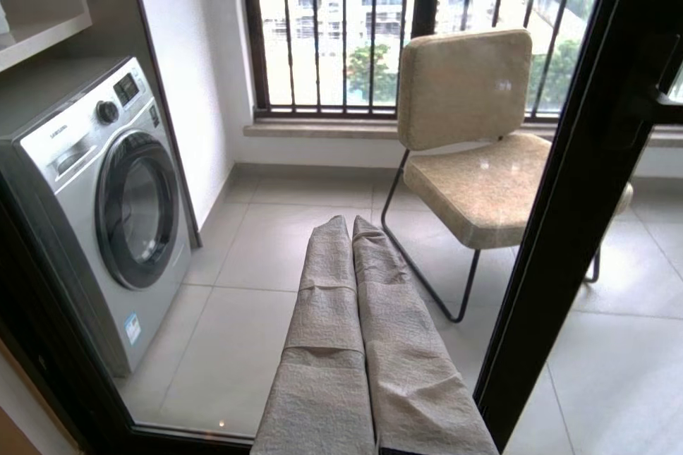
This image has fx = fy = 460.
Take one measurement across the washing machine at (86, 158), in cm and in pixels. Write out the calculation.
Actual span ≈ 83.6 cm
Edges: (44, 61), (160, 324)
Span in pixels = sqrt((160 - 44)^2 + (324 - 61)^2) = 287 px
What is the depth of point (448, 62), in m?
1.510
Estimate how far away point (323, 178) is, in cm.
221.3
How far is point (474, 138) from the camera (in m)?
1.678
